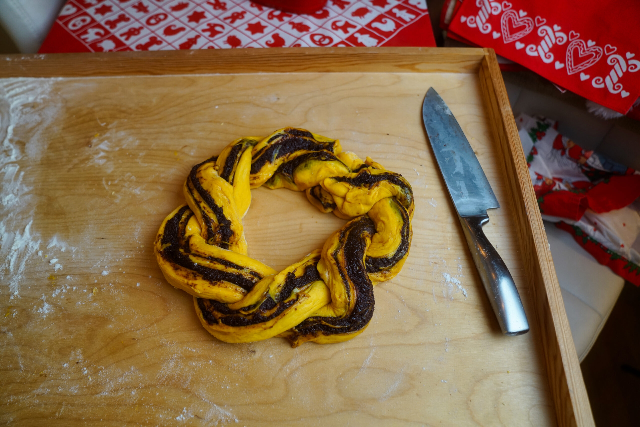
estimated depth of the kitchen knife located at (472, 209):
568 mm
estimated depth of the knife handle located at (495, 277):
516 mm
estimated depth of point (627, 20):
628 mm
